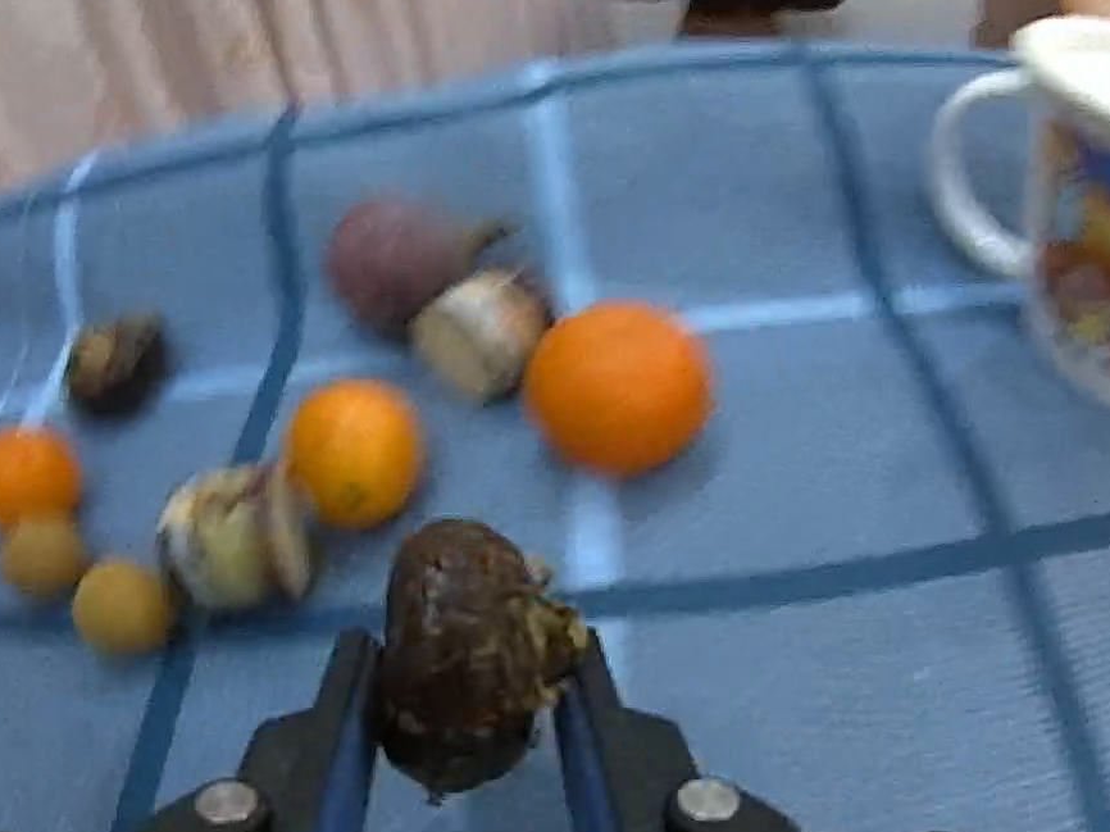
Query: Quick one: depth of the desk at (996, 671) (millimetres)? Say it as you would aloud.
Result: one hundred thirty-six millimetres
Query: The dark brown fruit less wide than 41 millimetres?
Result: yes
Query: What's the span of the dark brown fruit along its longest direction (millimetres)? Say it as you would aloud.
Result: thirty-six millimetres
